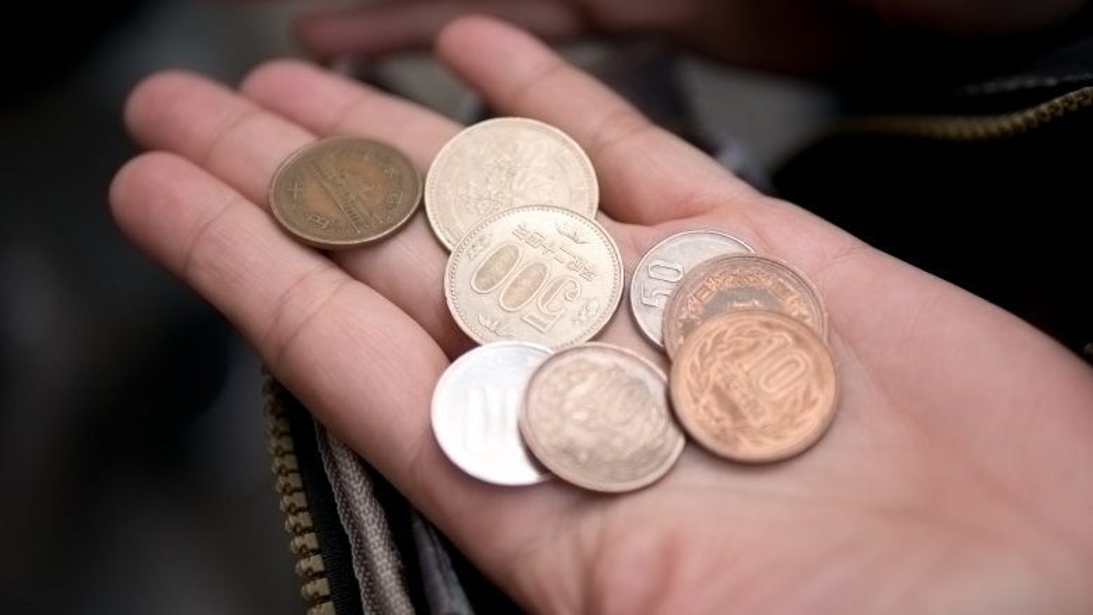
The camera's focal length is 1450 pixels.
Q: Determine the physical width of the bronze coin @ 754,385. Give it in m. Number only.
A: 0.024
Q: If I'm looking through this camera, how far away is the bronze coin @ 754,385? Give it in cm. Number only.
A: 20.3
